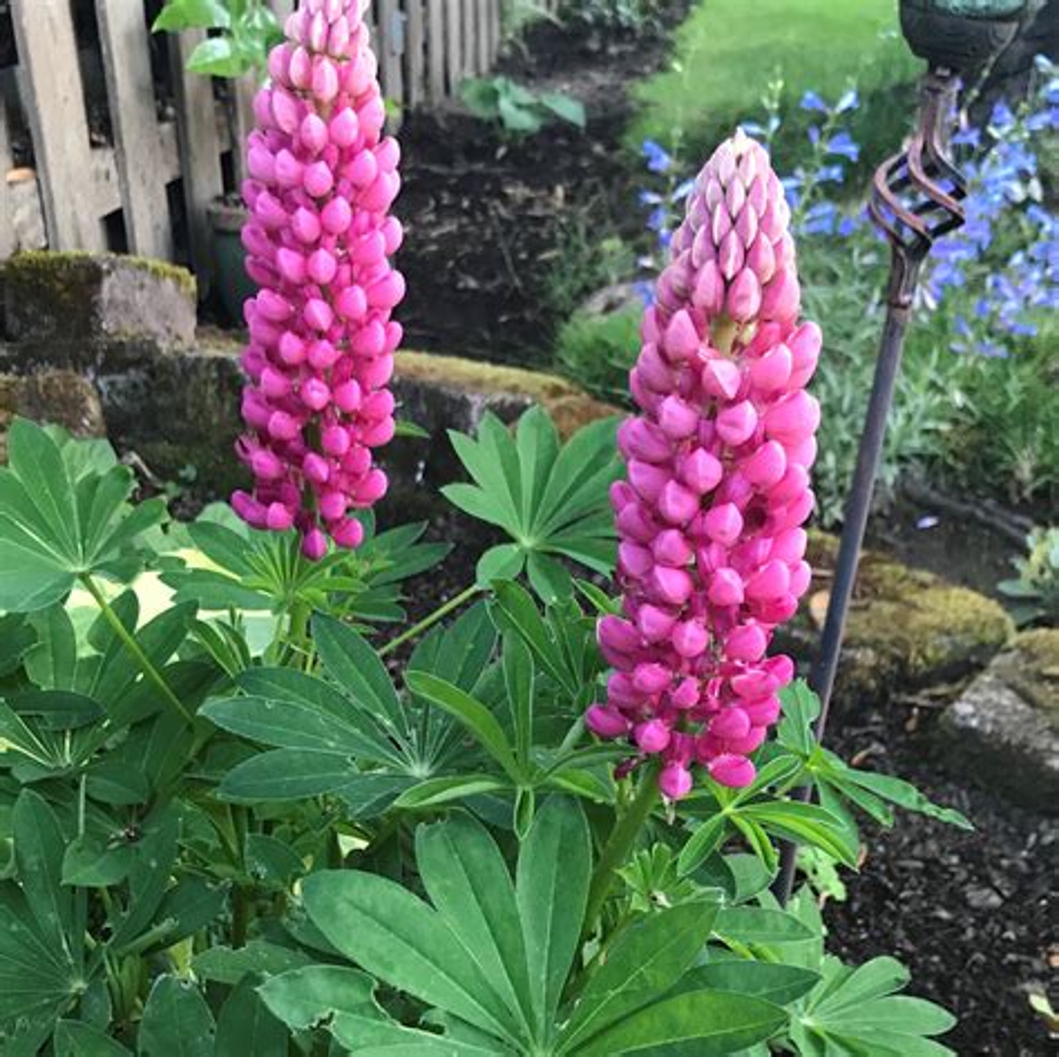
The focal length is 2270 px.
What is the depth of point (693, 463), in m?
0.923
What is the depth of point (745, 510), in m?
0.939
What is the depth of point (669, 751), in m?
0.975
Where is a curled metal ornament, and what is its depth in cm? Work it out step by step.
Location: (921, 188)
Opposite edges: (897, 307), (943, 70)
Apparent size = √((943 − 897)² + (307 − 70)²) = 241 px
True size ≈ 12.8 cm
Distance = focal length × true size / apparent size = 2270 × 12.8 / 241 = 120.6 cm
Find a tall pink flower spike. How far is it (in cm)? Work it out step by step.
Location: (713, 486)
Opposite edges: (678, 798), (745, 137)
Apparent size = √((745 − 678)² + (798 − 137)²) = 664 px
True size ≈ 27.4 cm
Distance = focal length × true size / apparent size = 2270 × 27.4 / 664 = 93.7 cm
